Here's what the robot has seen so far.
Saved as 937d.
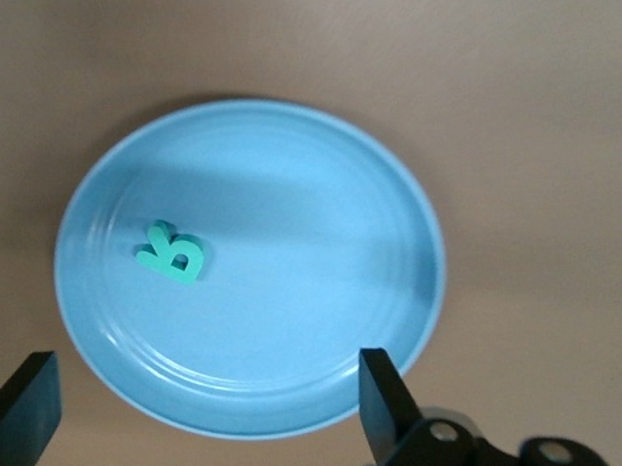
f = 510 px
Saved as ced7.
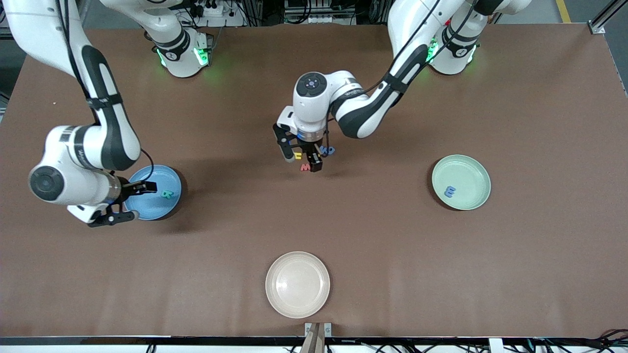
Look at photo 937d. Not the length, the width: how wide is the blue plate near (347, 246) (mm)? 197
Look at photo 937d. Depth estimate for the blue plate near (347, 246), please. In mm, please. 273
